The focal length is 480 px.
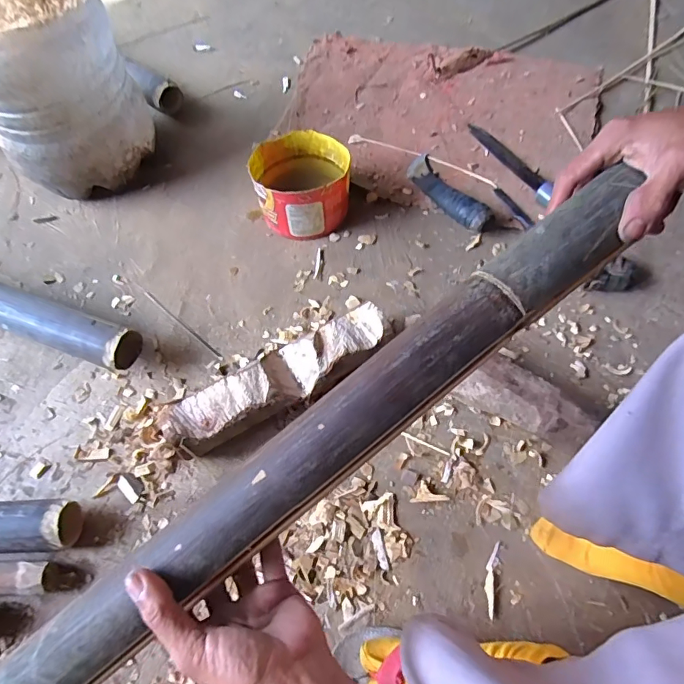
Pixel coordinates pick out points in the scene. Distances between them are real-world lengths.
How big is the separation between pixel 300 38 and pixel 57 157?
23.72 inches

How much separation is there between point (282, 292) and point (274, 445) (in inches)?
17.31

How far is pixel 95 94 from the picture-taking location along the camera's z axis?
69.1 centimetres

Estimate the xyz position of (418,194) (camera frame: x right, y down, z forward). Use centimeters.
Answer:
(12.8, -24.7, 79.8)

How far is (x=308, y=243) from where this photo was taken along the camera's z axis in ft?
2.496

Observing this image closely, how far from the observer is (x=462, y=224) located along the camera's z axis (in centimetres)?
75.4

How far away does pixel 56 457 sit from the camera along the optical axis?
0.605 m

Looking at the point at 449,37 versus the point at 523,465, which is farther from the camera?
the point at 449,37

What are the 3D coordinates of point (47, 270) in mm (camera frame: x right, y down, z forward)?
(-464, -112, 752)

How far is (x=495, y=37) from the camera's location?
1.061 meters

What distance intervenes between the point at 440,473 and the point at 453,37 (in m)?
0.990

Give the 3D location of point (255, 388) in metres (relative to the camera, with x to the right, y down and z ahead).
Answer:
(-0.105, 0.057, 0.578)

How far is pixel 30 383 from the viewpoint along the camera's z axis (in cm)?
65.7

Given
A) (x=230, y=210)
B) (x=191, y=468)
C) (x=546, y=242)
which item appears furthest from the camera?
(x=230, y=210)

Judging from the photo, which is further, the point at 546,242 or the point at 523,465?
the point at 523,465

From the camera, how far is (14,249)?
0.772 m

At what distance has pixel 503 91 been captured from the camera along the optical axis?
0.900 meters

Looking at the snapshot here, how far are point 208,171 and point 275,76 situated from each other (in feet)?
0.941

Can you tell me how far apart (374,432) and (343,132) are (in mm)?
747

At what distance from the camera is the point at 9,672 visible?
0.942 ft

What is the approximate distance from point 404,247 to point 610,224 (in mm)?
440

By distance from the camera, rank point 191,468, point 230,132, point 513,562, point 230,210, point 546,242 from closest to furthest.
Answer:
1. point 546,242
2. point 513,562
3. point 191,468
4. point 230,210
5. point 230,132

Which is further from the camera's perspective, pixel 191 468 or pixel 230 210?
pixel 230 210
